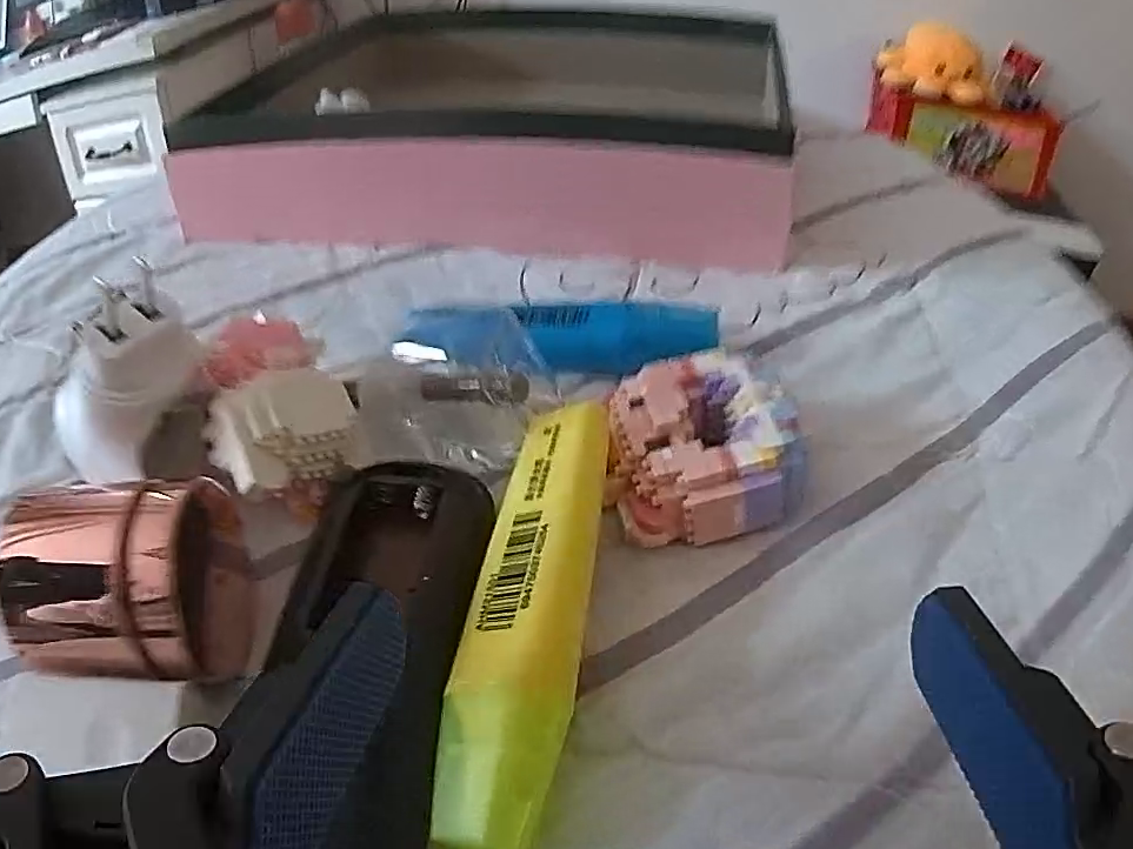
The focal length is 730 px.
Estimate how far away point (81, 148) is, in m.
0.863
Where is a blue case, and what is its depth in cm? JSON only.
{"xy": [562, 327], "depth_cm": 21.6}
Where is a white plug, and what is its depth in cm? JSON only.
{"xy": [119, 375], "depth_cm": 14.4}
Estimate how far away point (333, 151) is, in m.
0.259
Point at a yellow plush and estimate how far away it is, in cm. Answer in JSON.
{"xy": [939, 55], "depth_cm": 103.5}
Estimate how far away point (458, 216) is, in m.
0.273
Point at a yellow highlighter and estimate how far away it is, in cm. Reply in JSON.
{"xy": [526, 609], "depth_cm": 13.2}
